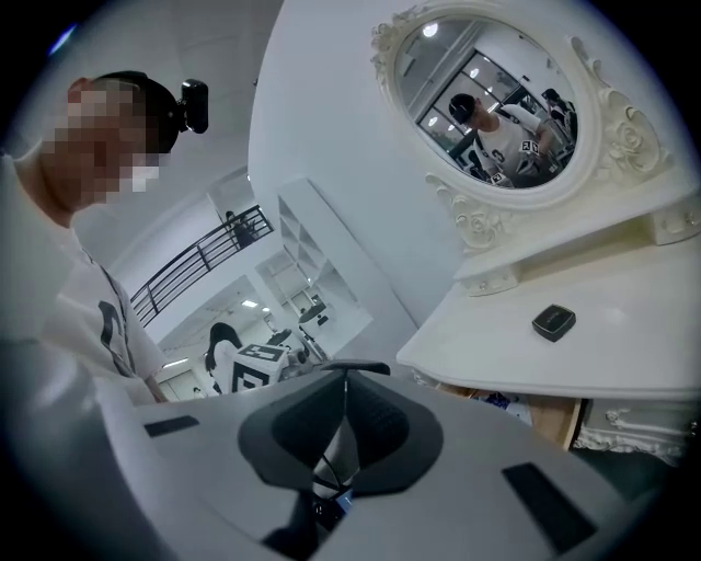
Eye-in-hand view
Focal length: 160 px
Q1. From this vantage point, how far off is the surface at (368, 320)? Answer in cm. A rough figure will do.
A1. about 107 cm

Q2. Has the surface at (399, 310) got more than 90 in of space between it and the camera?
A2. no

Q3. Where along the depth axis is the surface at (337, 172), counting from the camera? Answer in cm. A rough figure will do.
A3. about 84 cm

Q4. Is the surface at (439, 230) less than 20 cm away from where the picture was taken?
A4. no

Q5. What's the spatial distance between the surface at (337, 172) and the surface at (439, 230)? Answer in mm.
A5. about 652 mm

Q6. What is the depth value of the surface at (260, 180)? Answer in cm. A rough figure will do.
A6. about 194 cm

